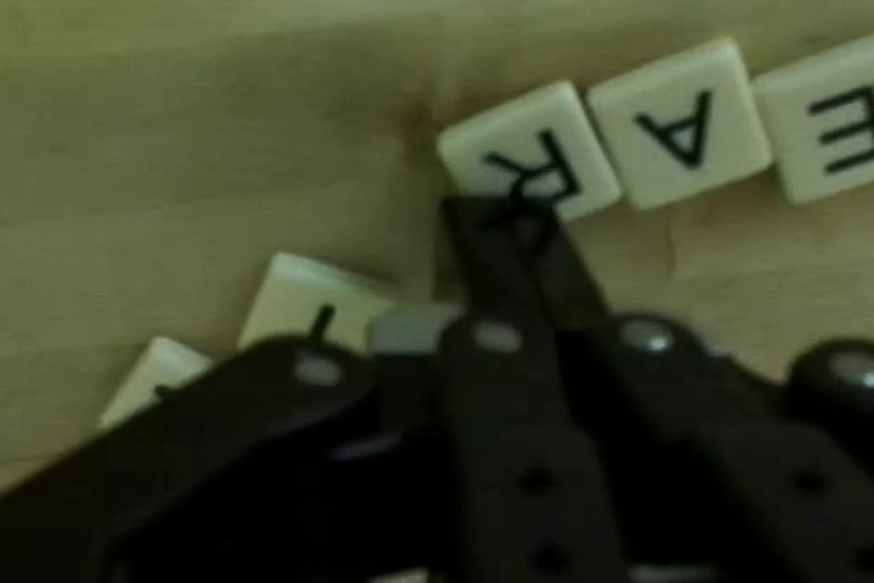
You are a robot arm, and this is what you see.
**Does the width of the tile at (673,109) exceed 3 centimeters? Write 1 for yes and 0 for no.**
0

